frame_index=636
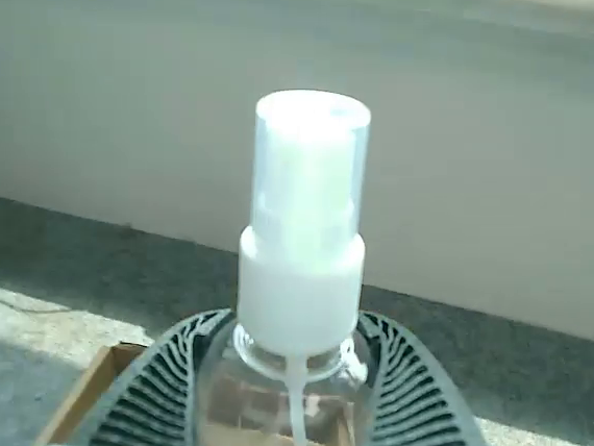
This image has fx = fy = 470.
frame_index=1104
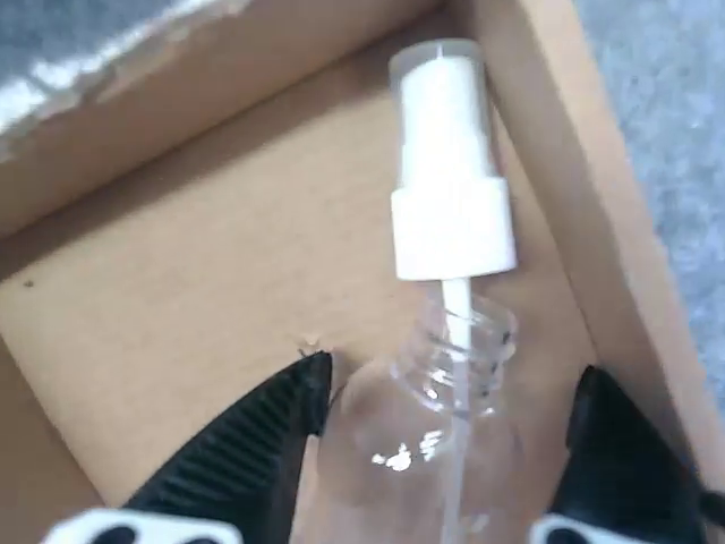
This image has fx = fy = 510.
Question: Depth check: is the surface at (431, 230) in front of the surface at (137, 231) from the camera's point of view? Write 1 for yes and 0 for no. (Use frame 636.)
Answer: 1

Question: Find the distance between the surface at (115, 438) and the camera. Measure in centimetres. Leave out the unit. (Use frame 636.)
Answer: 8.0

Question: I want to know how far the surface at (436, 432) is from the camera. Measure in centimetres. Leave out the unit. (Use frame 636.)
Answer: 8.1

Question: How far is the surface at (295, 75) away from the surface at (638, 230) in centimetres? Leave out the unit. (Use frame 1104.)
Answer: 7.0

